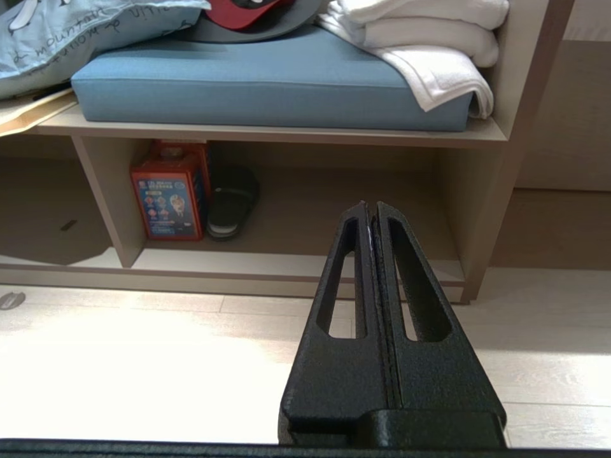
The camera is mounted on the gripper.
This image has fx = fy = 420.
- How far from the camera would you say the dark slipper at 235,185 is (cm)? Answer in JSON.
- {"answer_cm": 110.1}
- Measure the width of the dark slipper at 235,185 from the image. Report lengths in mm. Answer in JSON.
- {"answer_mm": 106}
